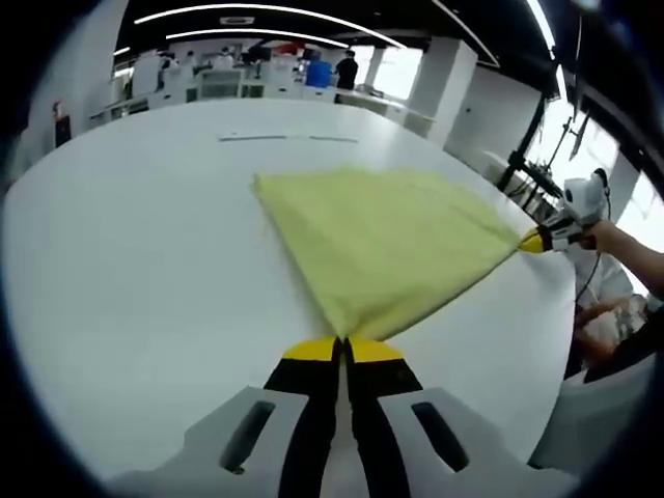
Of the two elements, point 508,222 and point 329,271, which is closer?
point 329,271

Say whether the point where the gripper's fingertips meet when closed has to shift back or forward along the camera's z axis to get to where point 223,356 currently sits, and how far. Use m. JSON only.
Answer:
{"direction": "back", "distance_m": 0.022}

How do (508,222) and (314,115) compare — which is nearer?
(508,222)

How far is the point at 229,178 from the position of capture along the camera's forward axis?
236 millimetres

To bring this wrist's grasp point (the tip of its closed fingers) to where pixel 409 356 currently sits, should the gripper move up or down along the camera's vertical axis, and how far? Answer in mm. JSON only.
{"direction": "down", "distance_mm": 26}

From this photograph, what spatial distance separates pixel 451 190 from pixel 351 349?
34.6 cm

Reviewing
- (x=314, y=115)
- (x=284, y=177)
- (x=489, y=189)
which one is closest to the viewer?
(x=284, y=177)

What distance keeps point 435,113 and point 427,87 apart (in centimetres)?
66.7

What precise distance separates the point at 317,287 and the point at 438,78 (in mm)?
4861

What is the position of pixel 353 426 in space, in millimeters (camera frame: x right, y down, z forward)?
(6, 99, 88)

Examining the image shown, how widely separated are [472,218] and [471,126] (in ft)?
16.783

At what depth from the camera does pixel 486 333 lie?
157mm

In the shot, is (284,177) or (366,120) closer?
(284,177)

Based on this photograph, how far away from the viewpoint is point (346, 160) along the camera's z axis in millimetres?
354

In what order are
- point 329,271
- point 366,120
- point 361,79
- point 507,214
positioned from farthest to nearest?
point 361,79 → point 366,120 → point 507,214 → point 329,271

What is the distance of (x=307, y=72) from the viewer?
2.045 metres

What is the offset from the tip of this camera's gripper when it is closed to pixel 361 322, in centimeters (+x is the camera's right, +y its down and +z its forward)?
(1.5, -0.1, 0.7)

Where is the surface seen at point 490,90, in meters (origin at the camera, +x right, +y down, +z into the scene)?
(3.238, -3.328, 3.088)

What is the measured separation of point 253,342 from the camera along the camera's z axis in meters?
0.115

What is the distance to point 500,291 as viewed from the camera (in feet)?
0.673

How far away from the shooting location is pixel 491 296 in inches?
7.68

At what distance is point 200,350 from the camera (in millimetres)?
100

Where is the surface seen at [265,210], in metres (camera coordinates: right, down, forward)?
(-0.076, -0.033, 0.208)

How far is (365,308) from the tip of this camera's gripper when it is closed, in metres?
0.024

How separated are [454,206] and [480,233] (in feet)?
0.195

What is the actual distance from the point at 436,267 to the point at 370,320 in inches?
3.51

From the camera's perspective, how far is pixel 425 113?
3.681 m
